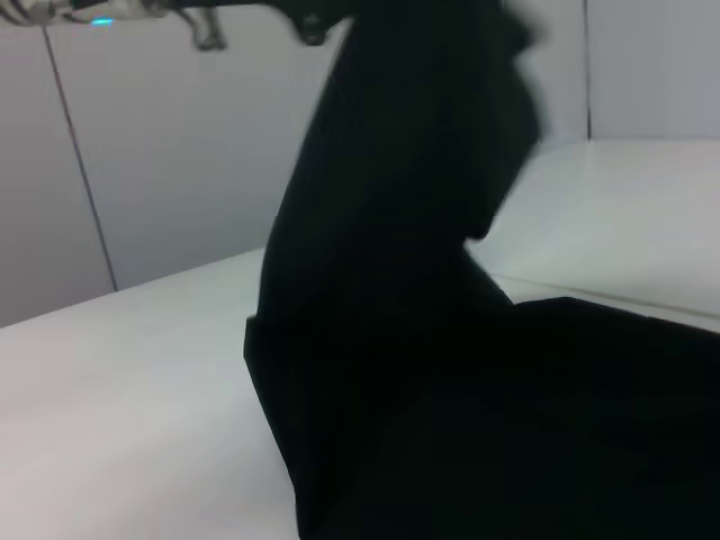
Which has more distance from the camera: point (588, 172) or point (614, 77)?
point (614, 77)
is the camera less than 370mm away from point (115, 147)
Answer yes or no.
no
Give the depth of point (651, 313) relative to the camera.
461mm
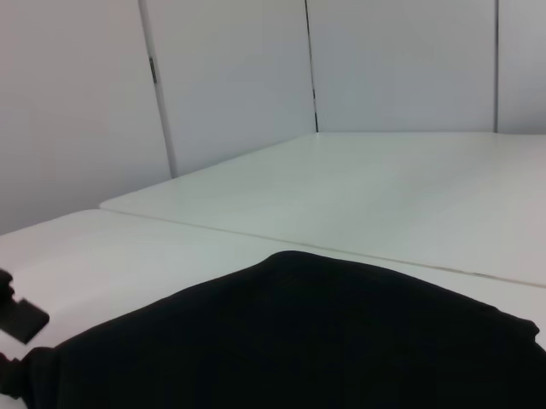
Which has more distance from the camera: point (310, 46) or the worktop located at (384, 197)?
point (310, 46)
is the camera less than 500mm away from point (68, 90)
Answer yes or no.
no
Give the depth of point (56, 148) relative to the camera.
811mm
